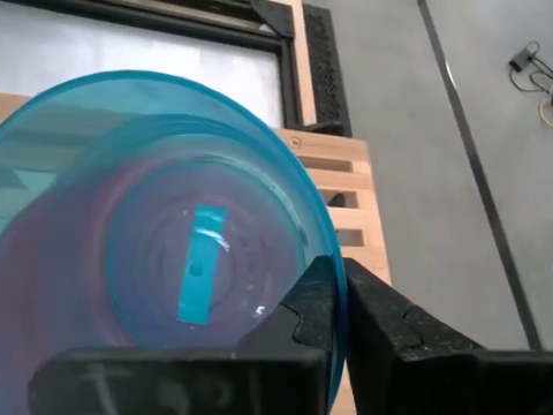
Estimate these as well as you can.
What's the z-distance of the surface at (445, 35) from the camera in cm? -> 209.9 cm
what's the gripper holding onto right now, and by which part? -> The gripper is holding a translucent blue container by its rim.
Is it the case that the surface at (520, 179) is closer to the camera than the cyan bowl at (146, 241)? -> No
Report the point-to-point distance between the surface at (445, 35) and the cyan bowl at (146, 241). Measure in cm. -> 243.4 cm
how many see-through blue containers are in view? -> There is one see-through blue container.
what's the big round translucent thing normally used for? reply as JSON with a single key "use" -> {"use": "holding food, liquids or small items"}
